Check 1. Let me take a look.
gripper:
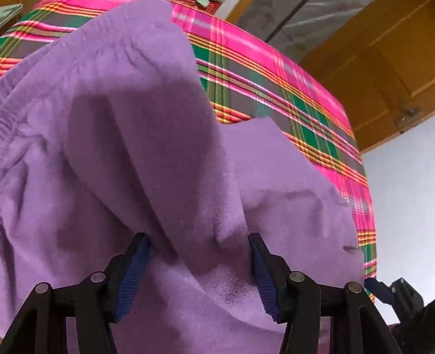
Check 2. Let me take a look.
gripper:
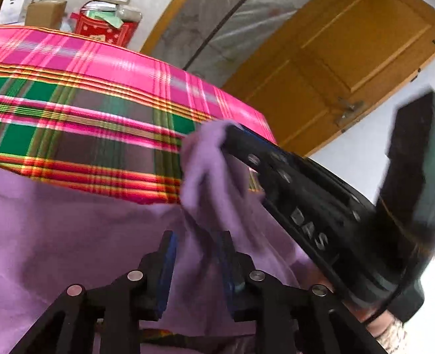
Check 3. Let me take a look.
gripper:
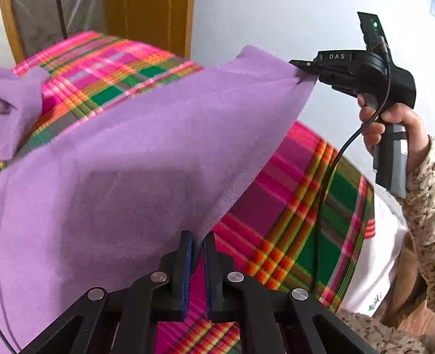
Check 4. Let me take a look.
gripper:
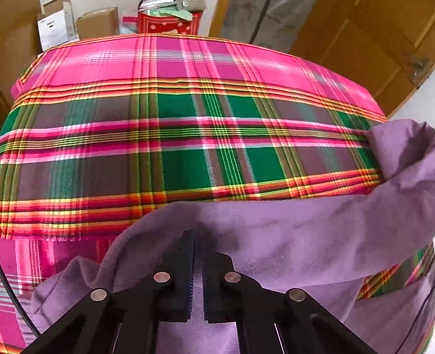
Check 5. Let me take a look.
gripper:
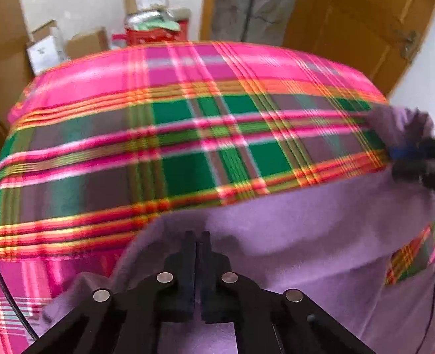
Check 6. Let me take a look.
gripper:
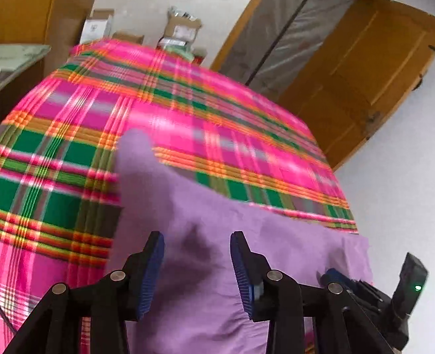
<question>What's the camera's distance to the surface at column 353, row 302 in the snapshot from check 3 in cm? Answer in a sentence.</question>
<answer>The distance between the camera and the surface at column 353, row 302 in the snapshot from check 3 comes out to 12.3 cm.</answer>
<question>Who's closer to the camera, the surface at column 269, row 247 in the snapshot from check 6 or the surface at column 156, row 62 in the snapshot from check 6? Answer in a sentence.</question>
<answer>Of the surface at column 269, row 247 in the snapshot from check 6 and the surface at column 156, row 62 in the snapshot from check 6, the lower depth value goes to the surface at column 269, row 247 in the snapshot from check 6.</answer>
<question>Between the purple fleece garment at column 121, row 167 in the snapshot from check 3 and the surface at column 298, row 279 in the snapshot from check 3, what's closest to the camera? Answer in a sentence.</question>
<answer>Of the two, the purple fleece garment at column 121, row 167 in the snapshot from check 3 and the surface at column 298, row 279 in the snapshot from check 3, the one nearest the camera is the surface at column 298, row 279 in the snapshot from check 3.</answer>
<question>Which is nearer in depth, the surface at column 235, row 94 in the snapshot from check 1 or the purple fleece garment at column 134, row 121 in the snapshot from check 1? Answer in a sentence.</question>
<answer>Between the purple fleece garment at column 134, row 121 in the snapshot from check 1 and the surface at column 235, row 94 in the snapshot from check 1, the nearer to the camera turns out to be the purple fleece garment at column 134, row 121 in the snapshot from check 1.</answer>
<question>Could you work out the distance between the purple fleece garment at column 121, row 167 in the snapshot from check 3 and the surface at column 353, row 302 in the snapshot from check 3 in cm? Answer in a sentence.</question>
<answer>Taking depth into account, the purple fleece garment at column 121, row 167 in the snapshot from check 3 and the surface at column 353, row 302 in the snapshot from check 3 are 23.0 cm apart.</answer>
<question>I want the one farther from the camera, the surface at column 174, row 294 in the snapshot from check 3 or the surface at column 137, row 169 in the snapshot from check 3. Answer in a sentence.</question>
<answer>Between the surface at column 174, row 294 in the snapshot from check 3 and the surface at column 137, row 169 in the snapshot from check 3, the greater distance from the camera belongs to the surface at column 137, row 169 in the snapshot from check 3.</answer>
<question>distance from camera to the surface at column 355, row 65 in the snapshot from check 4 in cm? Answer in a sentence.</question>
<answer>In camera coordinates, the surface at column 355, row 65 in the snapshot from check 4 has a depth of 90.6 cm.</answer>
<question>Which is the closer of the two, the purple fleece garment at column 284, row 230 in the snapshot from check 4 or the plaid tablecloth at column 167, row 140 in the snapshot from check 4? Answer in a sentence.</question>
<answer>From the camera's viewpoint, the closer of the purple fleece garment at column 284, row 230 in the snapshot from check 4 and the plaid tablecloth at column 167, row 140 in the snapshot from check 4 is the purple fleece garment.</answer>
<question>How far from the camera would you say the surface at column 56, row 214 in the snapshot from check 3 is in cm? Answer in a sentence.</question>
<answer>The surface at column 56, row 214 in the snapshot from check 3 lies at roughly 12.2 cm from the camera.</answer>
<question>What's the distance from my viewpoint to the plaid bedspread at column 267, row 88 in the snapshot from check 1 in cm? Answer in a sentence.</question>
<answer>Looking through the camera, the plaid bedspread at column 267, row 88 in the snapshot from check 1 is about 30.0 cm away.</answer>
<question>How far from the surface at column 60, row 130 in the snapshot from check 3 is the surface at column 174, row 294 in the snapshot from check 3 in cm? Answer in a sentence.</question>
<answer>The straight-line distance between the surface at column 174, row 294 in the snapshot from check 3 and the surface at column 60, row 130 in the snapshot from check 3 is 21.3 cm.</answer>
